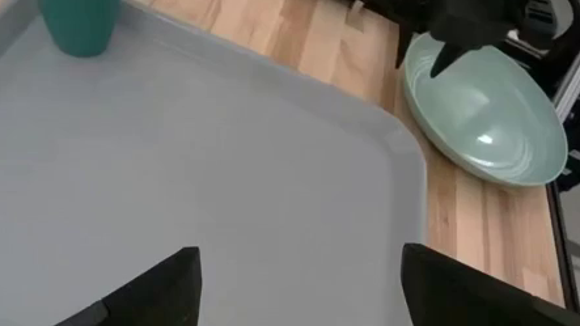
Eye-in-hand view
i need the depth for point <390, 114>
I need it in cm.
54.2 cm

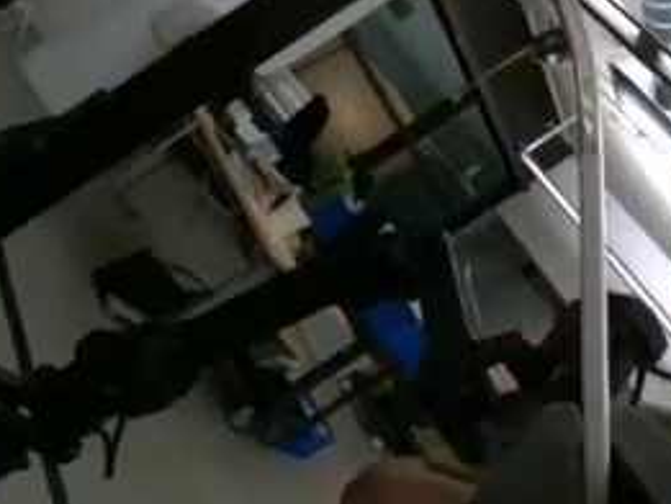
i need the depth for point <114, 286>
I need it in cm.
375.4 cm

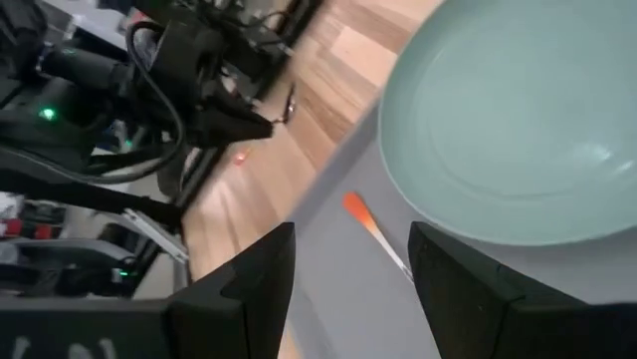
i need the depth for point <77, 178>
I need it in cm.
28.5 cm

